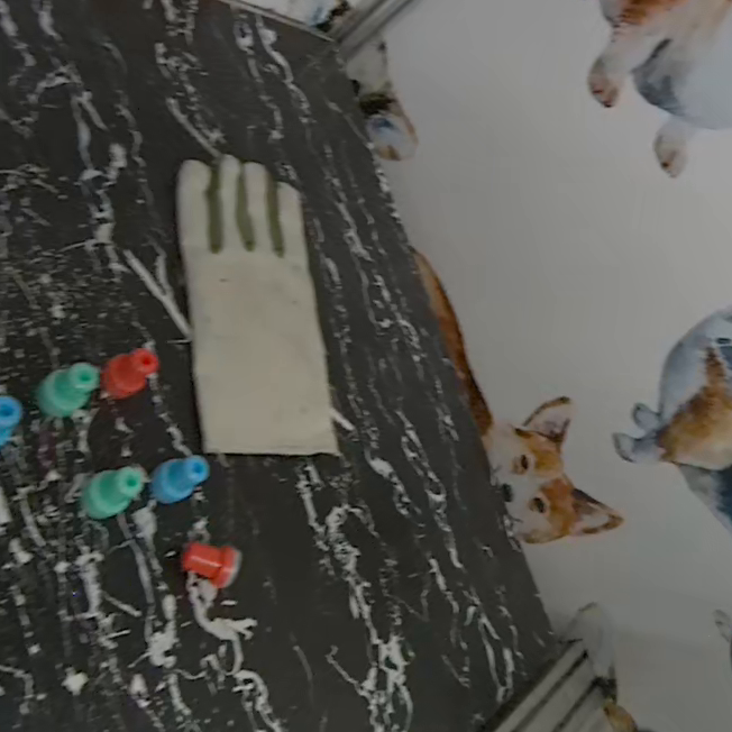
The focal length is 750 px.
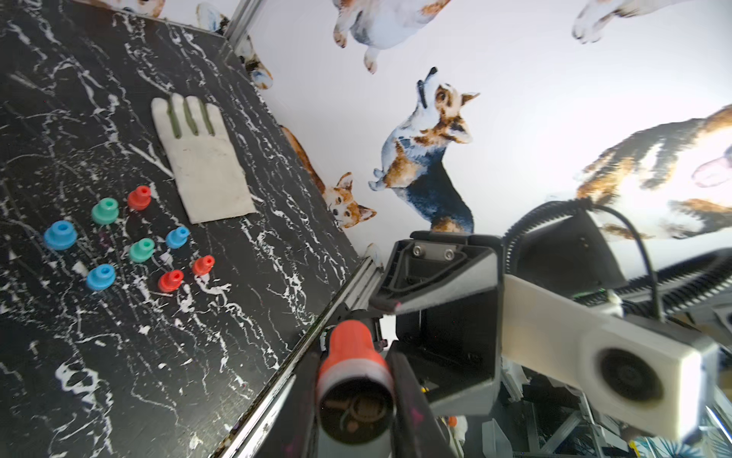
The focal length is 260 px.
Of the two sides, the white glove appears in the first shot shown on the left.
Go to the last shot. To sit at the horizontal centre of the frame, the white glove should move right.
